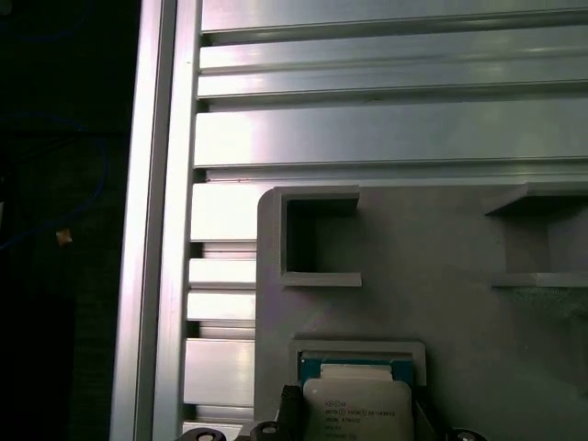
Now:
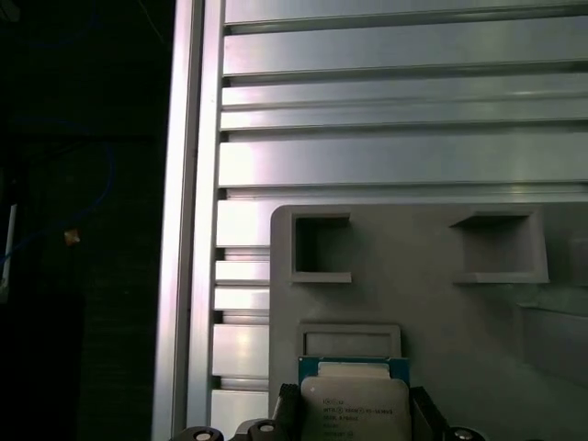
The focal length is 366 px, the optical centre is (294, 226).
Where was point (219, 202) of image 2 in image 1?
[194, 186]
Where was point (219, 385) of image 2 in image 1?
[192, 415]
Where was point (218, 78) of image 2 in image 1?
[195, 35]
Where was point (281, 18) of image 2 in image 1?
out of view
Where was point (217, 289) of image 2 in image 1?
[191, 294]
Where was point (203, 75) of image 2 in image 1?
[178, 32]
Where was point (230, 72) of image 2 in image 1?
[209, 28]
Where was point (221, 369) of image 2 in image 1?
[195, 396]
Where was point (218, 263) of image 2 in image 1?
[192, 261]
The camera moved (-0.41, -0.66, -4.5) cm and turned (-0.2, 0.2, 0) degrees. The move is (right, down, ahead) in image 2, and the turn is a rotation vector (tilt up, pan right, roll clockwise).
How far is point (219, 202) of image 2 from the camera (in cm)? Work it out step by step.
In image 1: (194, 186)
Lens distortion: small
With the camera's turn undone = (194, 186) rotated by (0.2, -0.2, 0) degrees = (193, 185)
Parallax in x = 193 - 219 = -26 px
Pixels from centre = 193 - 294 = -101 px
Depth = (focal length × move right - pixels from centre × move ahead) / parallax = (366 × (-0.41) - (-101) × (-4.5)) / (-26) = (-150.06 - 454.5) / (-26) = -604.56 / (-26) = 23.3 cm
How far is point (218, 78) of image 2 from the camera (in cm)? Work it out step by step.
In image 1: (195, 35)
Lens distortion: small
With the camera's turn undone = (195, 35) rotated by (0.2, -0.2, 0) degrees = (193, 33)
Parallax in y = 33 - 78 = -45 px
Pixels from centre = 33 - 226 = -193 px
Depth = (focal length × move down - pixels from centre × move ahead) / parallax = (366 × (-0.66) - (-193) × (-4.5)) / (-45) = (-241.56 - 868.5) / (-45) = -1110.06 / (-45) = 24.7 cm
